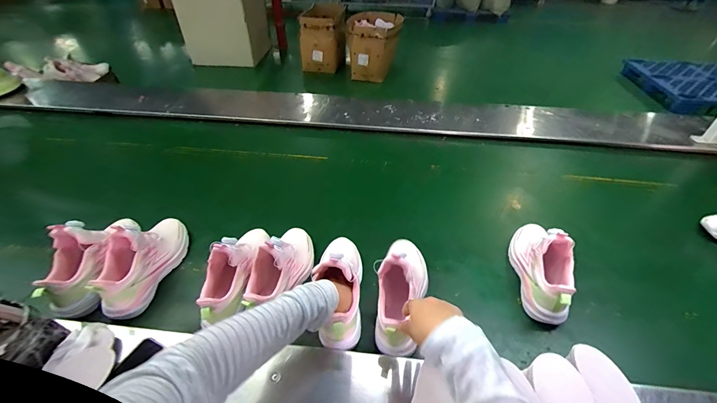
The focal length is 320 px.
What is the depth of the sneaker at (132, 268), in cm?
69.7
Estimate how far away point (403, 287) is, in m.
0.58
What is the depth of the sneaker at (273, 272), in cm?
67.5
